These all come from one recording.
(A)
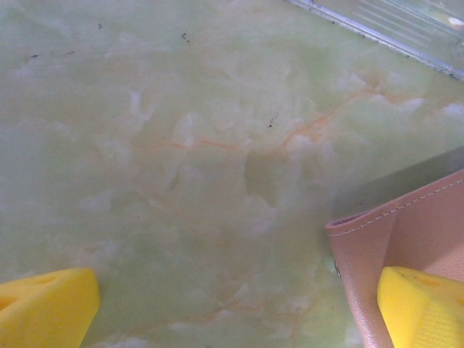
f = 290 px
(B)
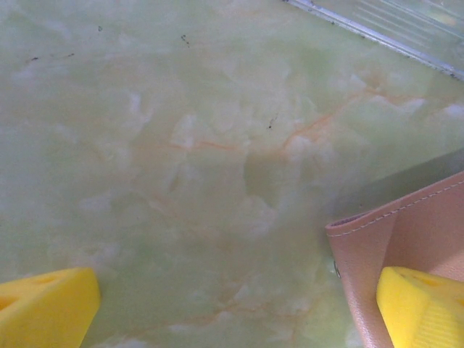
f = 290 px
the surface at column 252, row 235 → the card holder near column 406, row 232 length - 5.1 cm.
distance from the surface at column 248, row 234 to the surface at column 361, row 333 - 5.1 cm.
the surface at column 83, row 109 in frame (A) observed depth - 9.5 cm.
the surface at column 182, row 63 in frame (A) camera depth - 10.0 cm.
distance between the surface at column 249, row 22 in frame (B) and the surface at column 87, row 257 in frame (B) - 9.9 cm.
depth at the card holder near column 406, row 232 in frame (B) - 9.4 cm.
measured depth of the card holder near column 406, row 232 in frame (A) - 9.4 cm.
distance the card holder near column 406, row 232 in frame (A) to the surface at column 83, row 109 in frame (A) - 11.6 cm.
